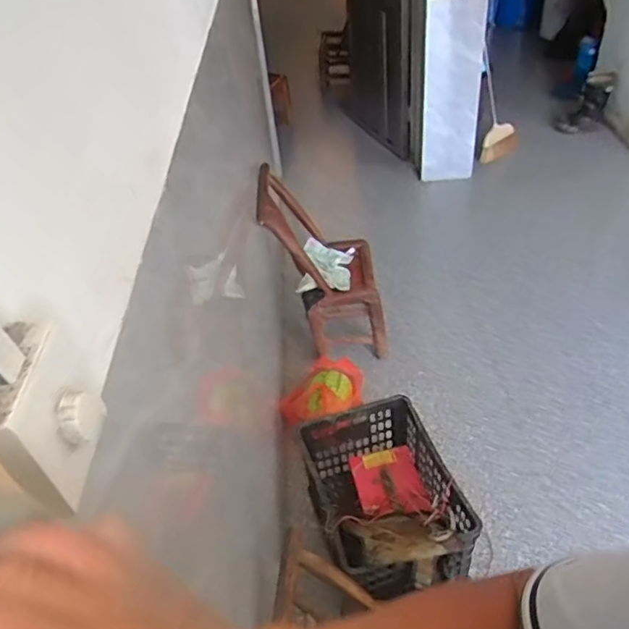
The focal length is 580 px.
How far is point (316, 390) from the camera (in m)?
1.87
